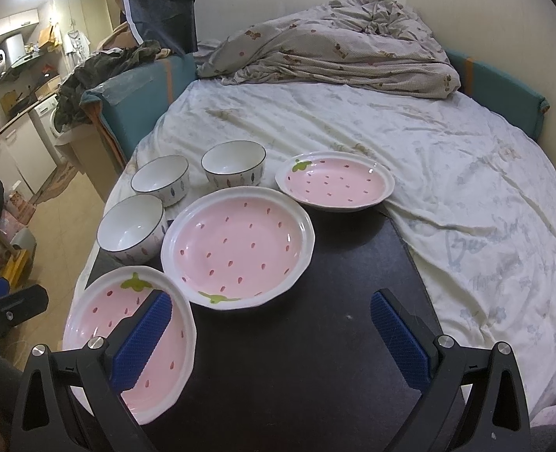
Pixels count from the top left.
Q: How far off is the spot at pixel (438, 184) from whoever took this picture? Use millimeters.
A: 358 millimeters.
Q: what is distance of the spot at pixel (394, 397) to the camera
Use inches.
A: 6.8 inches.
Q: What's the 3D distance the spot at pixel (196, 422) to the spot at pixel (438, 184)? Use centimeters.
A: 49.5 centimeters.
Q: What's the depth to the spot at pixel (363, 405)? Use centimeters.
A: 17.4 centimeters.
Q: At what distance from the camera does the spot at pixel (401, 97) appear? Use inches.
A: 27.5 inches.
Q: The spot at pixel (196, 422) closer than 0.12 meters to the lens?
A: Nope.
